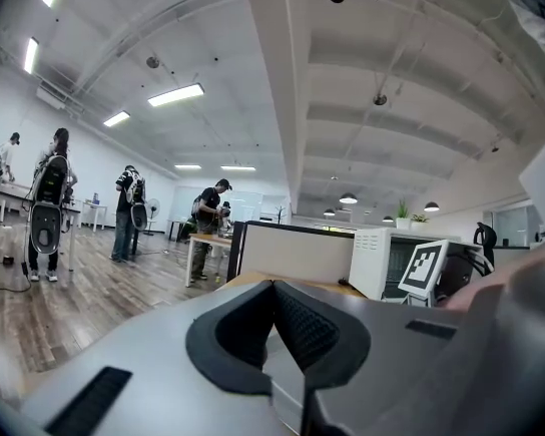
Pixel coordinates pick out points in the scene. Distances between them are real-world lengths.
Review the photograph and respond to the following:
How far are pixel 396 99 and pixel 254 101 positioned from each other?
2.82m

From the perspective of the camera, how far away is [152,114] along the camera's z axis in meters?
2.97

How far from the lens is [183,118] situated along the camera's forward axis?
10.664 ft

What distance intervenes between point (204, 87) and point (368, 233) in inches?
144.43

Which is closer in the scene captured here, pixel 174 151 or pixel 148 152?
pixel 148 152

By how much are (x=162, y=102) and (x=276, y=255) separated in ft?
9.80

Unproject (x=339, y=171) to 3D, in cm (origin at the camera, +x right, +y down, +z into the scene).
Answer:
(227.3, -154.9, 476.4)

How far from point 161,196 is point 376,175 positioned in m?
7.77

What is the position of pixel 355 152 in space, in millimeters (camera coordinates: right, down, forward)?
(2337, -1808, 3733)

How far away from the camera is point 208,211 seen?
212.4cm

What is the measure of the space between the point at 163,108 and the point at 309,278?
15.631 ft

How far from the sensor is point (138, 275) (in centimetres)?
162.3

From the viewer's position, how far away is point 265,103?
2706 mm

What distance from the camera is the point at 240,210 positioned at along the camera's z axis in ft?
17.72

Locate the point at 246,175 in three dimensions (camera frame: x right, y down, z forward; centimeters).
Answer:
(-96.1, -157.6, 548.5)

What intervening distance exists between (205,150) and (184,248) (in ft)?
11.24

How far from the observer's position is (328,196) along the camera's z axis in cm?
592.9

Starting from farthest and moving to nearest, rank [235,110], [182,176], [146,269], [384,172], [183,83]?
1. [182,176]
2. [384,172]
3. [235,110]
4. [183,83]
5. [146,269]

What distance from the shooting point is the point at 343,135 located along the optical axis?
3.23m

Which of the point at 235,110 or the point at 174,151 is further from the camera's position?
the point at 174,151

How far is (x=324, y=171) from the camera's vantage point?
4961 mm

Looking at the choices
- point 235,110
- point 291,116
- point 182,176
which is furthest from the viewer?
point 182,176

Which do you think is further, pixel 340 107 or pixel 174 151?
pixel 174 151
